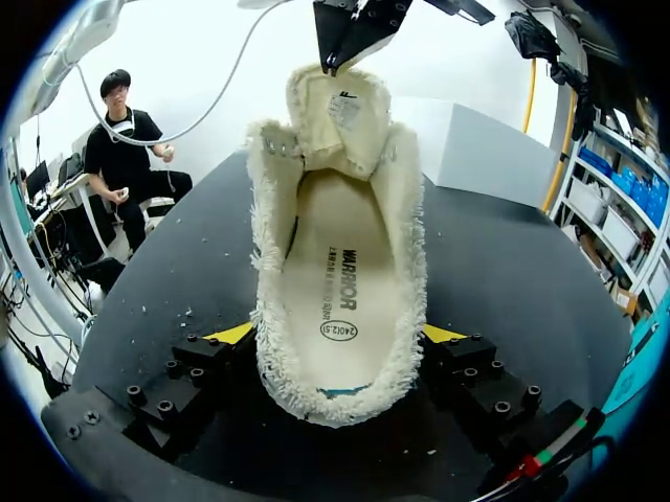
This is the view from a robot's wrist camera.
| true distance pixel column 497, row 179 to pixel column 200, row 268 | 45cm |
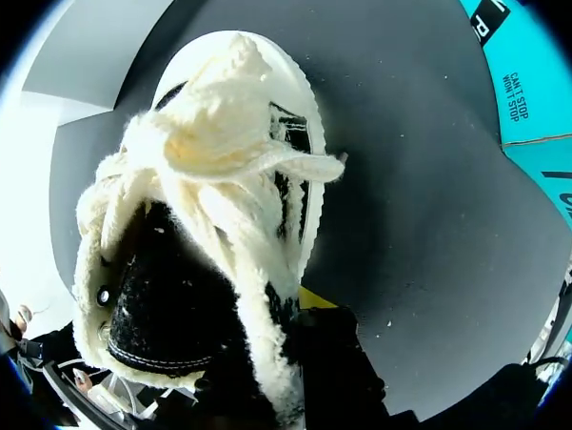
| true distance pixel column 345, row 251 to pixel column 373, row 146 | 7cm |
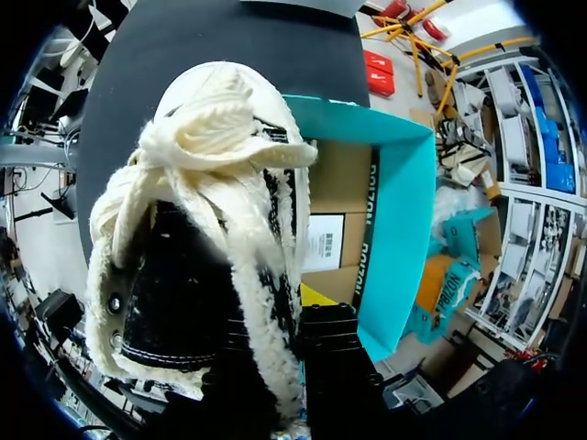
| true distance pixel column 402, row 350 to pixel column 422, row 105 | 241cm |
